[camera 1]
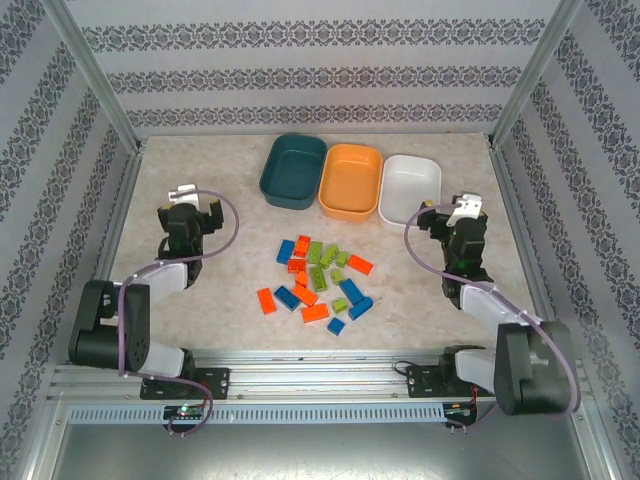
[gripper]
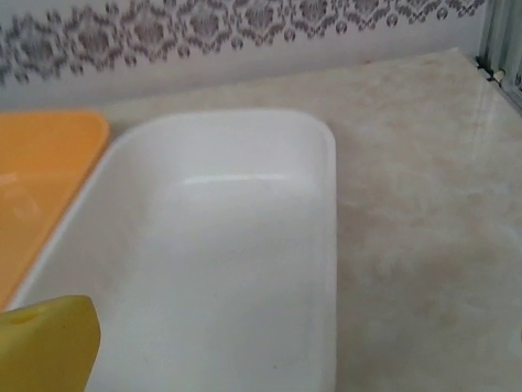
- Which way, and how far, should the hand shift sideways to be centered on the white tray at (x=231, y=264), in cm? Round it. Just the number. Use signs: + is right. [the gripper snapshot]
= -5
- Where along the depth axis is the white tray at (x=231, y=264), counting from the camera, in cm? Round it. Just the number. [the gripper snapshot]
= 30
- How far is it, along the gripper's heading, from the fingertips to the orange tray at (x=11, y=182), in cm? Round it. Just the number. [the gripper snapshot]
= 27
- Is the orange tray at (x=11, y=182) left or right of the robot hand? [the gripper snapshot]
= left
